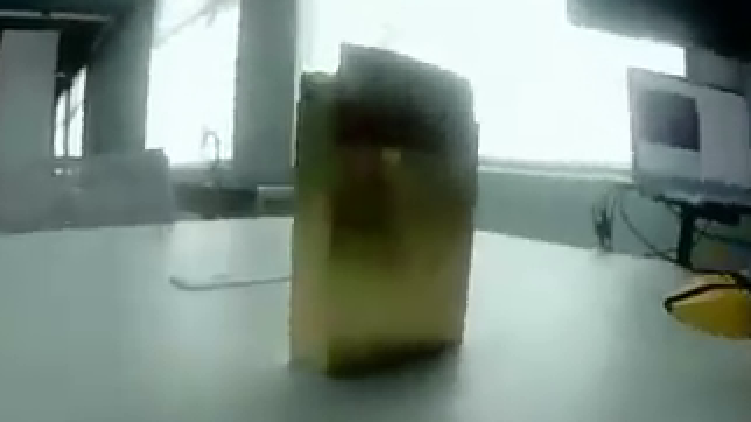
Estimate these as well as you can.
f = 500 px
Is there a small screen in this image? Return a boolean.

True

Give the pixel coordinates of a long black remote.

I can't find the long black remote in this picture.

